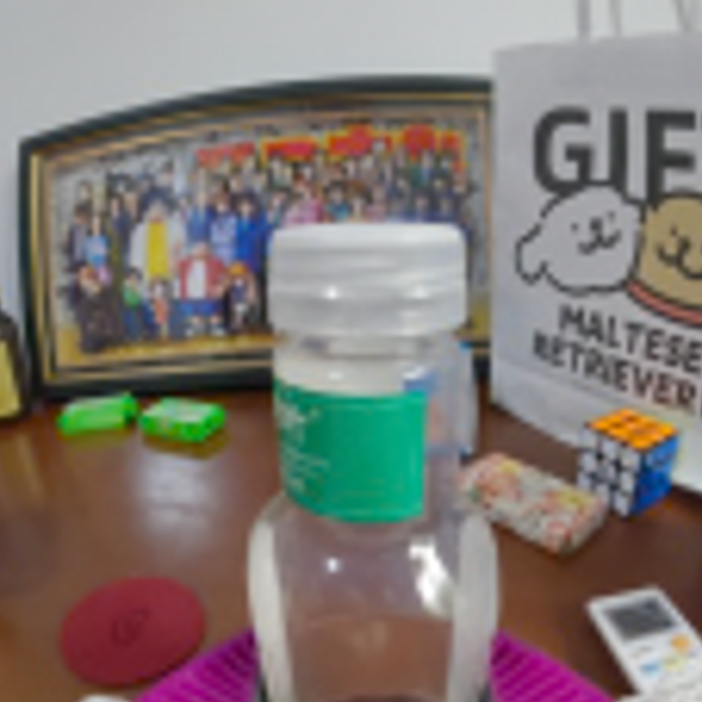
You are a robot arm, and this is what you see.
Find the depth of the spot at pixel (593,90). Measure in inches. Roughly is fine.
It's about 14 in away.

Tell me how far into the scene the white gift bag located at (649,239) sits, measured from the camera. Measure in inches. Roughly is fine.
Roughly 14 in.

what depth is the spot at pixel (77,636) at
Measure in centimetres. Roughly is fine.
About 24 cm.

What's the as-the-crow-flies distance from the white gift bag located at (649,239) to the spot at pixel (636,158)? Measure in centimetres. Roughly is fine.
Around 6 cm.

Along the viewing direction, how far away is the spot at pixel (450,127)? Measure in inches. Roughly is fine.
The spot at pixel (450,127) sits about 23 in away.

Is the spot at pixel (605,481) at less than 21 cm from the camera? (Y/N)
N

